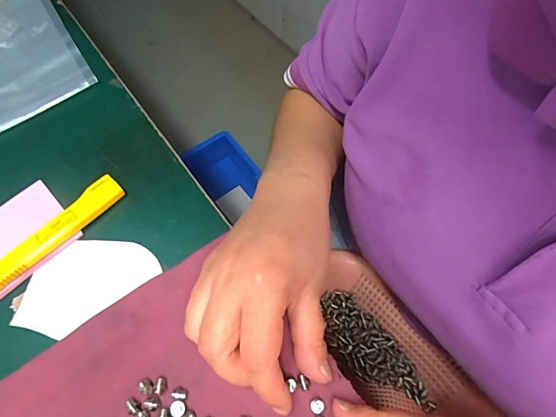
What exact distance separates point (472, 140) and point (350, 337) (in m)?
0.28

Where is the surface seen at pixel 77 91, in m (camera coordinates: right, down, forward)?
(-0.180, -0.105, 0.330)

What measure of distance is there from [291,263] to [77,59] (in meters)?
0.29

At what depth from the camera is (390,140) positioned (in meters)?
0.25

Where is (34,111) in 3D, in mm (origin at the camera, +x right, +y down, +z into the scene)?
(-214, -85, 320)

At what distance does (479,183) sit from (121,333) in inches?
9.20

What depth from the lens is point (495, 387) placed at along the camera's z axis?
25.0 cm

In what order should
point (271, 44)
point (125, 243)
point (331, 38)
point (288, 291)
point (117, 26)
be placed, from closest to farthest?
point (288, 291) → point (125, 243) → point (331, 38) → point (271, 44) → point (117, 26)

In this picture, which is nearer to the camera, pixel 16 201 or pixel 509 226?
pixel 509 226

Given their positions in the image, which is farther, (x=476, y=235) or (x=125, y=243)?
(x=125, y=243)

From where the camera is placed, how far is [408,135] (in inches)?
9.54

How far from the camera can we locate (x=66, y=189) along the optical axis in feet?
1.00

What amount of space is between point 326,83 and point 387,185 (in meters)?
0.12

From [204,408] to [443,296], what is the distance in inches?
6.48

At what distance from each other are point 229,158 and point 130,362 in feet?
3.15

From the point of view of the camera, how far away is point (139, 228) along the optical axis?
27.6cm

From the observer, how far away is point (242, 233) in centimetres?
22.8

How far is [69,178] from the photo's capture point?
0.30m

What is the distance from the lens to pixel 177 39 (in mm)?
1625

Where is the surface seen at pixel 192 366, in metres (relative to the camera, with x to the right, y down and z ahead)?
(-0.054, 0.099, 0.237)

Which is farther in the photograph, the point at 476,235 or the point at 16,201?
the point at 16,201

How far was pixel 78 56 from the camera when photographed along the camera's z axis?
35.2cm

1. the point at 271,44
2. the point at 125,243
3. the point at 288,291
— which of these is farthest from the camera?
the point at 271,44
